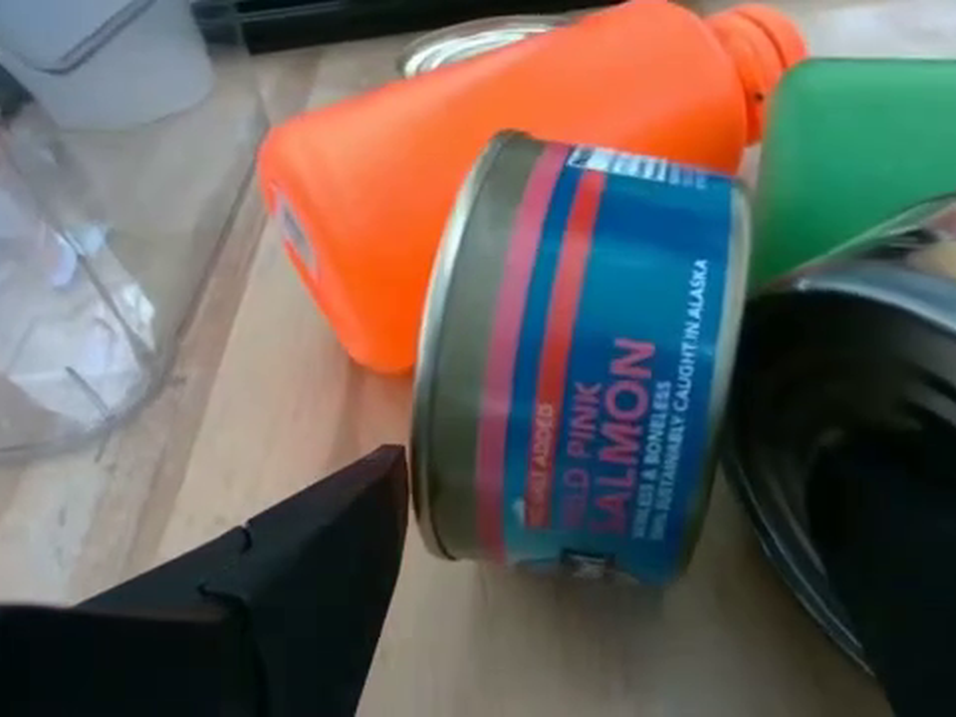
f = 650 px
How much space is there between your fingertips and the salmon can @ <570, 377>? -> I'd put it at 0.026 meters.
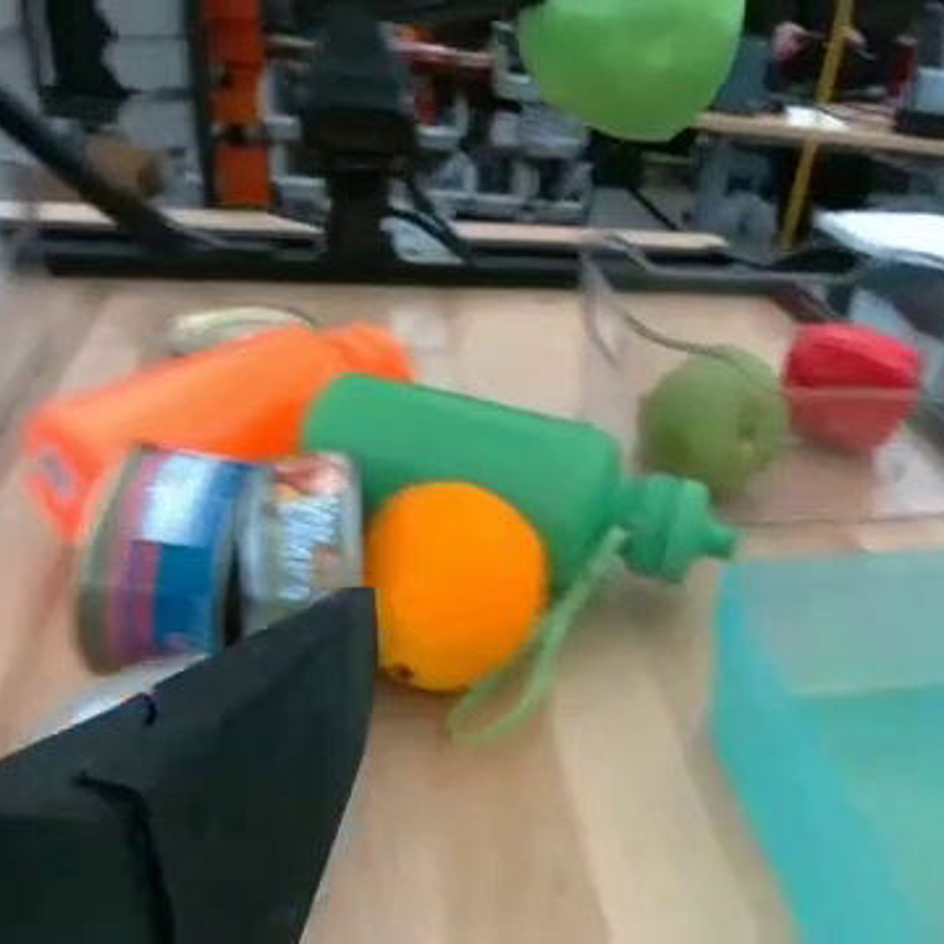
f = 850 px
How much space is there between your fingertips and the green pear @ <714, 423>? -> I'd put it at 0.313 meters.
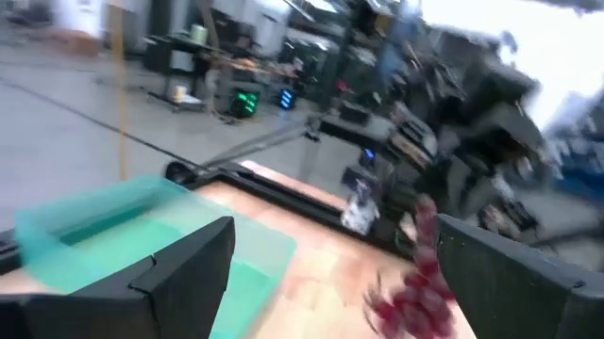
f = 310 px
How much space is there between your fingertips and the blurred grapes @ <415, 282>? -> I'd put it at 0.239 meters.
